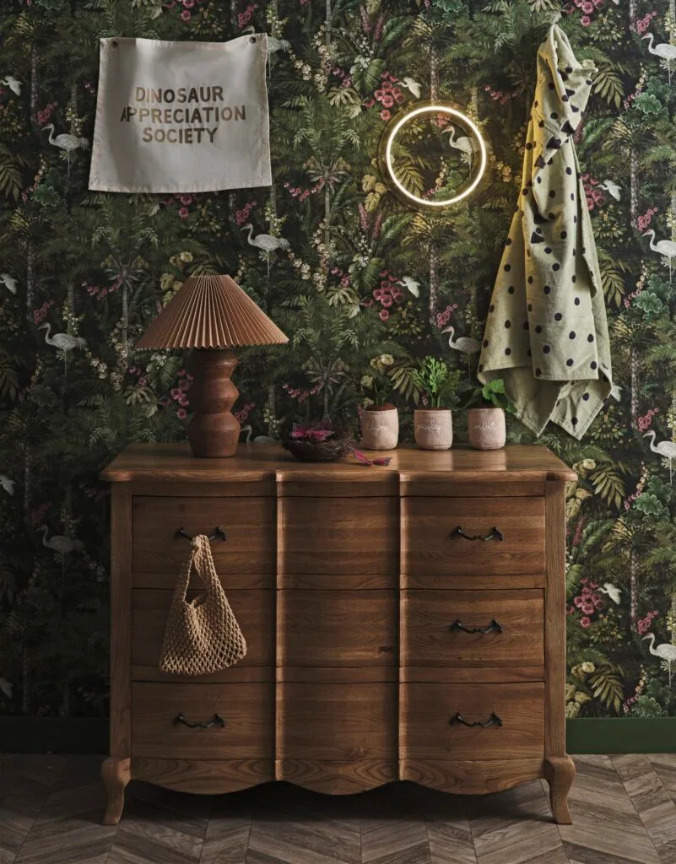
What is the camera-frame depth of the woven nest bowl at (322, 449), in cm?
272.3
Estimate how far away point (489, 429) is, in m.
2.908
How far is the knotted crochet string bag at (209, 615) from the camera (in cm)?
258.6
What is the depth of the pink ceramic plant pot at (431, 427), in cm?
290.4
